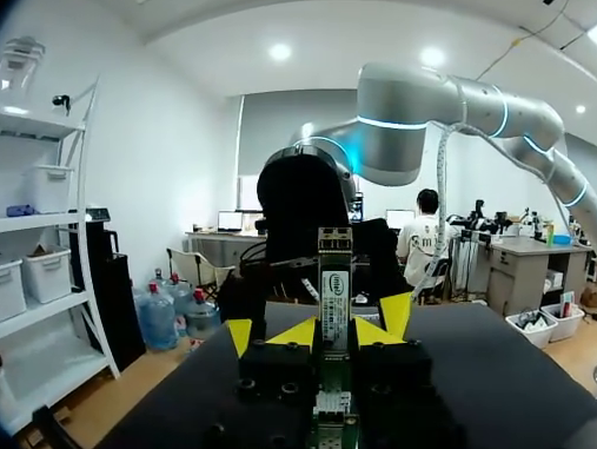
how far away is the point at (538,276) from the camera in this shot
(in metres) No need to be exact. 1.21 metres
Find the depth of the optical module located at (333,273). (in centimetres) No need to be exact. 11 centimetres
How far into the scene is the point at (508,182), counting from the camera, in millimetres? 2376 millimetres
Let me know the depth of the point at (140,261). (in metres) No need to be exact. 1.90 metres
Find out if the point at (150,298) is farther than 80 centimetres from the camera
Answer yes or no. Yes
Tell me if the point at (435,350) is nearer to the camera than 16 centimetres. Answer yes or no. No
